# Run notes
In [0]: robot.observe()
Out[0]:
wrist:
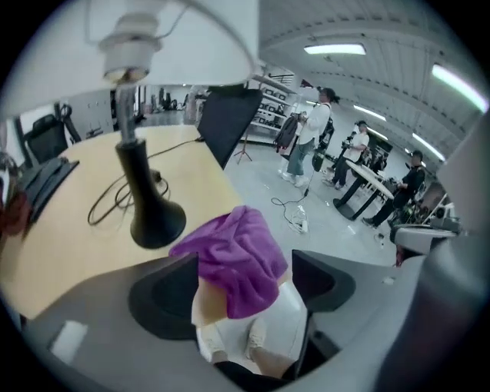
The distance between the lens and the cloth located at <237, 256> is 136 millimeters.
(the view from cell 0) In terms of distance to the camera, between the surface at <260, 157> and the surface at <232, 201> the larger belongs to the surface at <260, 157>.
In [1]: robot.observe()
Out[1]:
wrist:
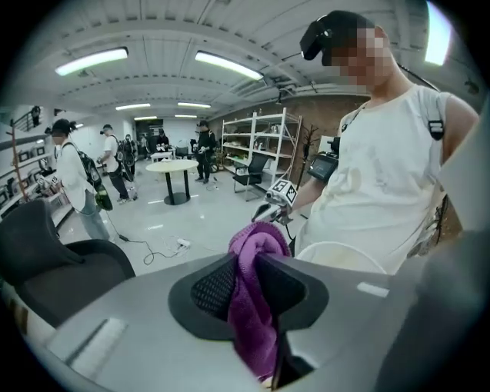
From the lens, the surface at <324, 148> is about 1544 millimeters away.
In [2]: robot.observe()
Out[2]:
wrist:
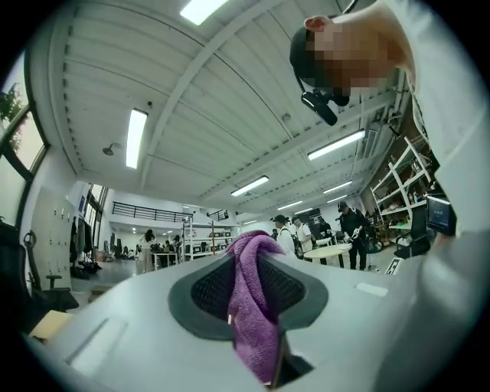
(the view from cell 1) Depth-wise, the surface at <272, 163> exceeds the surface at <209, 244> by 1226 millimeters.
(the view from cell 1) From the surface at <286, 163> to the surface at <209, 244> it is 2547 millimeters.
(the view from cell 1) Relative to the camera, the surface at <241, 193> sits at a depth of 2906 millimeters.
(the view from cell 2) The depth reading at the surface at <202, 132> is 1919 millimeters.
